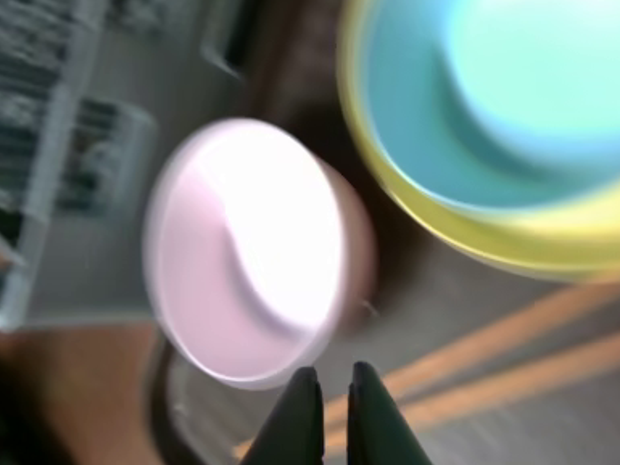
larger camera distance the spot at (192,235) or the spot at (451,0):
The spot at (192,235)
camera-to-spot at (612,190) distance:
18.3 cm
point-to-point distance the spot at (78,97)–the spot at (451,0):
16.8 cm
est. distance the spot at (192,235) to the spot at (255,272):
3.9 cm
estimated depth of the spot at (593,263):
18.1 cm
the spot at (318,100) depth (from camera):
26.9 cm
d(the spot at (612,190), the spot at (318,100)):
14.5 cm
